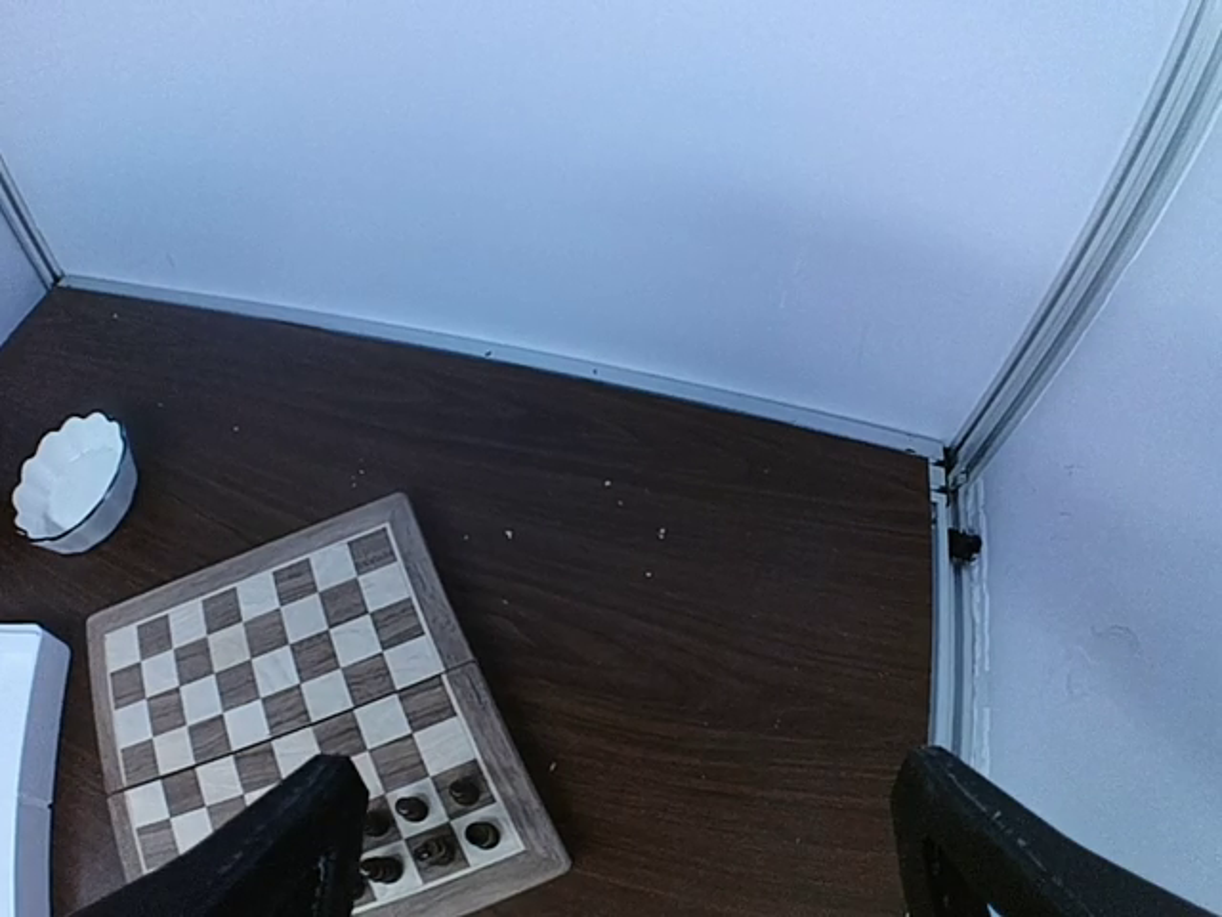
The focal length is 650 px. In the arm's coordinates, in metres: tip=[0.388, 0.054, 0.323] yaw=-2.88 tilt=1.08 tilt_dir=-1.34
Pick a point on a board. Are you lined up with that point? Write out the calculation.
Board: pixel (316, 644)
Going straight down, the gripper lands at: (603, 863)
Error right in the picture ≈ -0.191 m
Error up in the picture ≈ 0.126 m
Picture right, in the arm's axes = (cos(yaw), sin(yaw)) = (cos(-2.88), sin(-2.88)) = (-0.966, -0.259)
Picture up, in the arm's axes = (-sin(yaw), cos(yaw)) = (0.259, -0.966)
Move = error right × picture right + error up × picture up = -0.191 × (-0.966, -0.259) + 0.126 × (0.259, -0.966) = (0.217, -0.072) m
New position = tip + move = (0.388, 0.054) + (0.217, -0.072) = (0.605, -0.018) m
Distance to move = √(0.217² + (-0.072)²) = 0.229 m
Lined up (within 0.02 m)? 0.229 ≥ 0.02, so no
